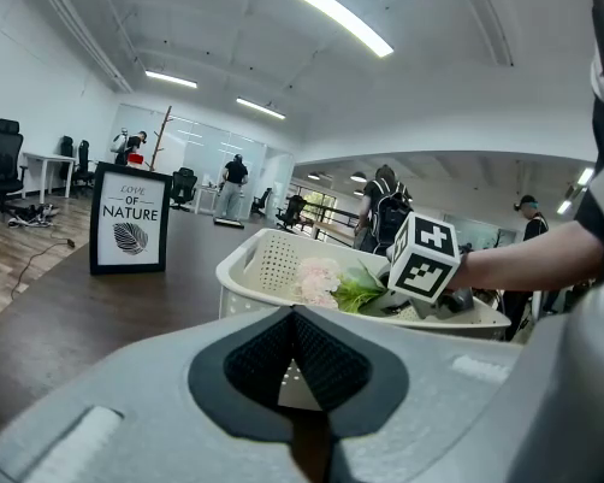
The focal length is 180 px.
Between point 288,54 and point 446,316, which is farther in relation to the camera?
point 288,54

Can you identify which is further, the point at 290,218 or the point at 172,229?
the point at 290,218

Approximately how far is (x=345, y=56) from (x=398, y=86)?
3.574 feet

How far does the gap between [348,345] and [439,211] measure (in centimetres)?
466.0

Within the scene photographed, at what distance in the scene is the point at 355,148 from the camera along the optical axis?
3.34m

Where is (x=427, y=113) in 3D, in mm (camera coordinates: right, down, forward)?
(1953, -1866, 2057)

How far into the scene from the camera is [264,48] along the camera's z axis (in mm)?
2314

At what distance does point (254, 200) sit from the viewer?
5147 millimetres

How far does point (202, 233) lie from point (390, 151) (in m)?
3.16

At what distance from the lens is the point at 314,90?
339.8cm

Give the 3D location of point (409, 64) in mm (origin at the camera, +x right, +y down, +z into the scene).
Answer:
(1795, -2754, 1874)

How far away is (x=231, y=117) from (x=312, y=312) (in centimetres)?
555.3

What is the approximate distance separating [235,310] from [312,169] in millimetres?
5390

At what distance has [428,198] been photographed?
3.72 m

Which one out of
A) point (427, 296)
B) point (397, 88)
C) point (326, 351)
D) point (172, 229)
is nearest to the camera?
point (326, 351)

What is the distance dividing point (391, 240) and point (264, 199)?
4.34 metres

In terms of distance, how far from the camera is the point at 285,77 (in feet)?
10.24

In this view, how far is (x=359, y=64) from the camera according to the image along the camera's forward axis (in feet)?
7.52

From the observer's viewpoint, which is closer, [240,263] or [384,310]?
[240,263]

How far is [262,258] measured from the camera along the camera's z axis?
0.35m

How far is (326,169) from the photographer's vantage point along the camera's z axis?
16.129 ft

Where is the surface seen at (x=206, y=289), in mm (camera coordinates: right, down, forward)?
(-189, 100, 337)

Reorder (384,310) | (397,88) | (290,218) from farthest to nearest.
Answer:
(290,218), (397,88), (384,310)
